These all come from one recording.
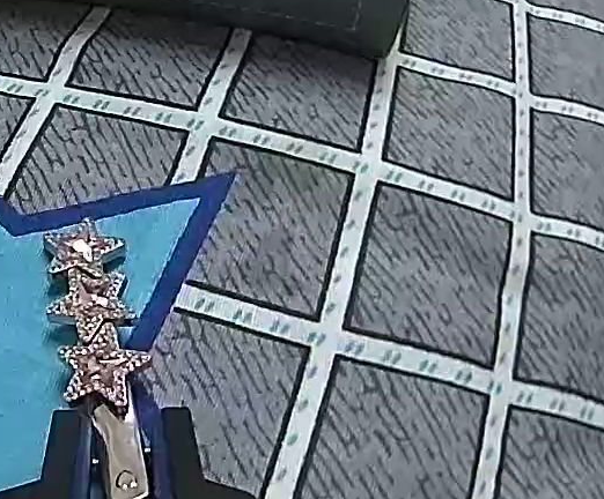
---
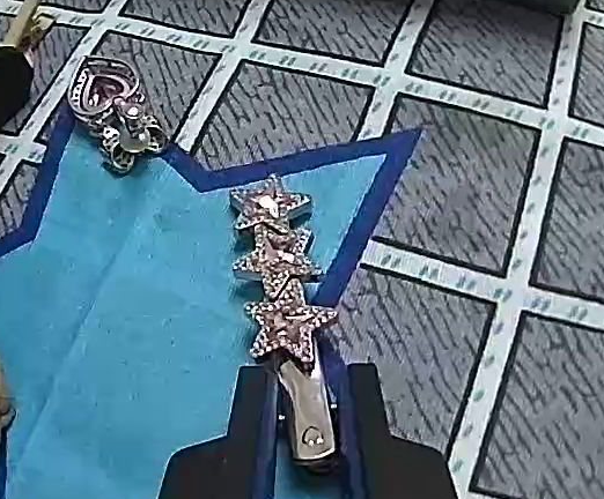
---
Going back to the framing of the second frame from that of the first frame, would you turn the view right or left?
Left

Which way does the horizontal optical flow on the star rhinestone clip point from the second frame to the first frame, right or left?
Left

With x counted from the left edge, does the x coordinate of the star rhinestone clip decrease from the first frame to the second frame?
No

